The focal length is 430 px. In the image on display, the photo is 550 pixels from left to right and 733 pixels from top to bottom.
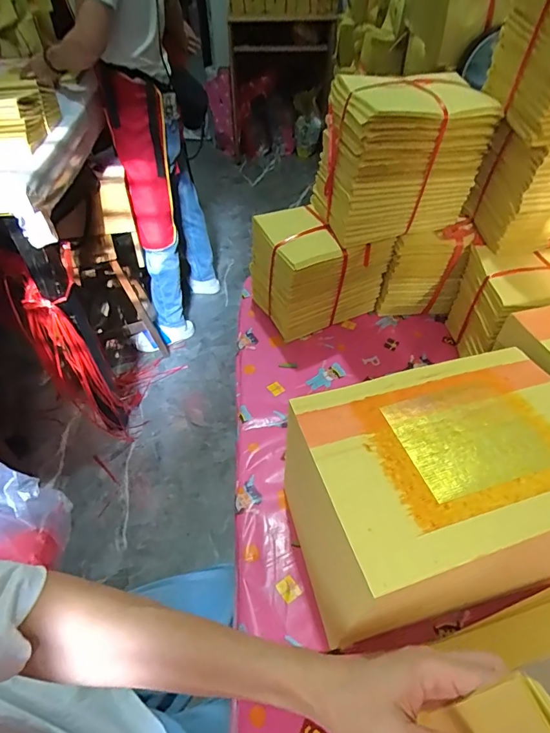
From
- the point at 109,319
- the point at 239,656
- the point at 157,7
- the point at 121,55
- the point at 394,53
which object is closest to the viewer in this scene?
the point at 239,656

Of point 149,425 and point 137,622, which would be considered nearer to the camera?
point 137,622

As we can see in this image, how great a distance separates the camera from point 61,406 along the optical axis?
58.31 inches

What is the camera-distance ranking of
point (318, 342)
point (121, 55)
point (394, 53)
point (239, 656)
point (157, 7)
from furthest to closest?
point (394, 53) > point (121, 55) > point (157, 7) > point (318, 342) > point (239, 656)

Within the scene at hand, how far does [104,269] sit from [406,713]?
1.600 meters

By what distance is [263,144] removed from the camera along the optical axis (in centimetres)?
260.4

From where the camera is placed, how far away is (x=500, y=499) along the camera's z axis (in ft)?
0.998

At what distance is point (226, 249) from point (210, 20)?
4.060ft

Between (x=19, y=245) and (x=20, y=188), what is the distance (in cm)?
12.3

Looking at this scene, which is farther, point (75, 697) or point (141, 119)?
point (141, 119)

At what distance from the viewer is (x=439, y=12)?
1.026 meters

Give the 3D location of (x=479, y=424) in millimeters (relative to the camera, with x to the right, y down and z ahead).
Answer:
(166, 47, 349)

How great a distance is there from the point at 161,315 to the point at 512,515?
1.461 meters

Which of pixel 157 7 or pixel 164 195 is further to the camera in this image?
pixel 164 195

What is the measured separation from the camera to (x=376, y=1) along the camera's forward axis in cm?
154.9

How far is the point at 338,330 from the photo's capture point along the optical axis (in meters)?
0.657

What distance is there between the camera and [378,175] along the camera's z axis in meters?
0.494

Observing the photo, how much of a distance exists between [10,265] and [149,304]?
0.595 meters

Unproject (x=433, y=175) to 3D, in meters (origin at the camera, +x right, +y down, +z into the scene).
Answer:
(0.188, -0.227, 0.511)

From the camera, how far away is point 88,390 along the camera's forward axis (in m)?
1.214

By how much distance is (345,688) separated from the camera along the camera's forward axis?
0.892 ft

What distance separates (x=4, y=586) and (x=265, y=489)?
0.259 m

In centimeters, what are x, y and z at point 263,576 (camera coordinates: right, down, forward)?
(-1.1, 20.3, 41.6)
